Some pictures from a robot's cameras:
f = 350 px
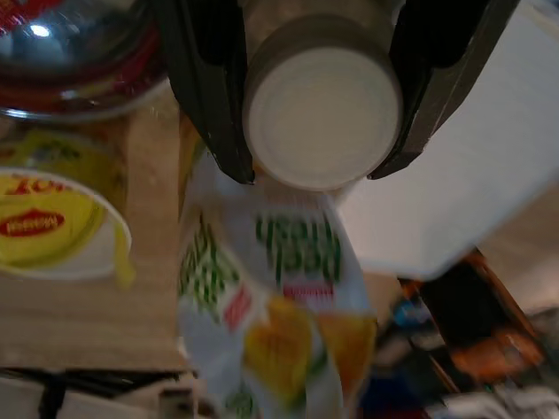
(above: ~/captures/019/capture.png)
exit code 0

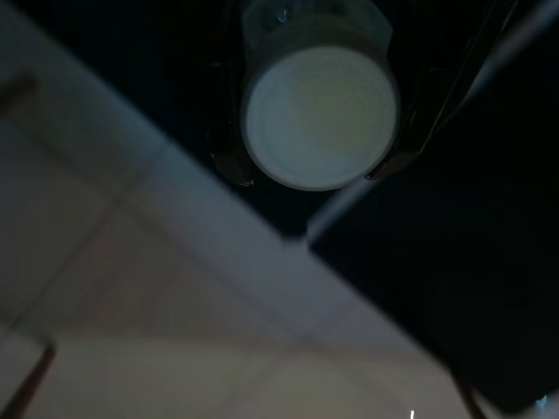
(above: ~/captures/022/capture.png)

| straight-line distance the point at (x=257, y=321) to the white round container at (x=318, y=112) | 36.7 in |
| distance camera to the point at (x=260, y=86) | 2.7 in |
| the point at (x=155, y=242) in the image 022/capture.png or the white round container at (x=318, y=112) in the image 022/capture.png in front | the white round container at (x=318, y=112) in the image 022/capture.png |
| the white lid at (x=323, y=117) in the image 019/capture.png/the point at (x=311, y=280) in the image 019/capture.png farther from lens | the point at (x=311, y=280) in the image 019/capture.png |
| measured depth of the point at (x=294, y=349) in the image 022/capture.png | 38.8 in |
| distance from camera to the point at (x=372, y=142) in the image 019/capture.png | 3.1 in |
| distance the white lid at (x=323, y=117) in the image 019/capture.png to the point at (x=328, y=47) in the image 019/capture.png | 0.6 in |
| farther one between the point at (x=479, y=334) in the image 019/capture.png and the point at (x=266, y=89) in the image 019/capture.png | the point at (x=479, y=334) in the image 019/capture.png |
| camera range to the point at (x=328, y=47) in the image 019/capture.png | 2.6 in |
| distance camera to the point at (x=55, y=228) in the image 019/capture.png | 8.3 in |
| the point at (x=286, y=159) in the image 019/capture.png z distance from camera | 3.3 in |
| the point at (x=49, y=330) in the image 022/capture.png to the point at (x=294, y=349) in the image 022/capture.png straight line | 26.5 in |
